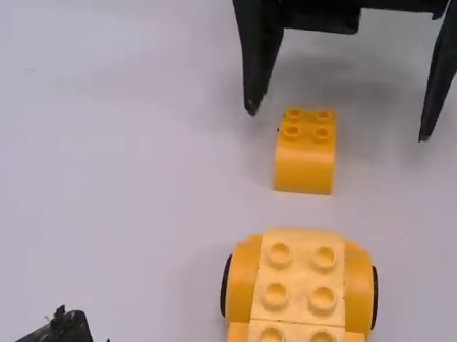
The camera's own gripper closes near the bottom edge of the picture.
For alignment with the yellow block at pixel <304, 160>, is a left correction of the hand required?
No.
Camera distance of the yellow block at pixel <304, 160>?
I'd estimate 21.1 cm.
